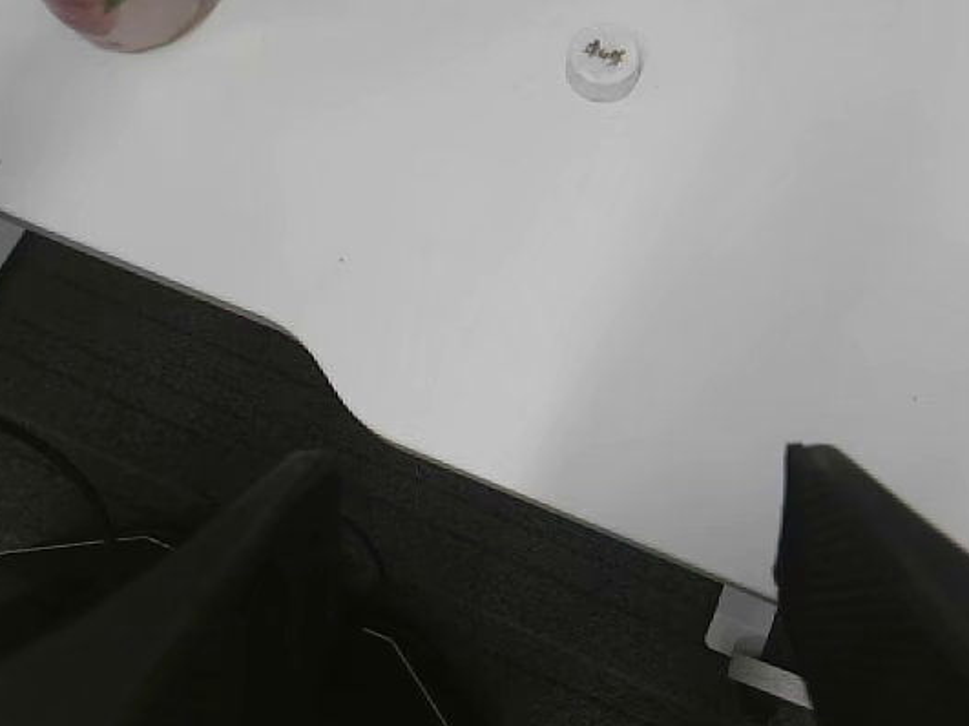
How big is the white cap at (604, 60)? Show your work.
Physical span ≈ 3.1 cm
Edge pixels: (604, 26), (604, 101)
Apparent span = 101 − 26 = 75 px
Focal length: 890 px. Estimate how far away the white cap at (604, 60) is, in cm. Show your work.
Depth = focal length × physical span / apparent span = 890 × 3.1 / 75 = 36.8 cm
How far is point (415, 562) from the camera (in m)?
0.96
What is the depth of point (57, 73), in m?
0.36
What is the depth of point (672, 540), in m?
0.30
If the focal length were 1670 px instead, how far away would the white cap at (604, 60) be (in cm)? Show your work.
Depth = focal length × physical span / apparent span = 1670 × 3.1 / 75 = 69.0 cm
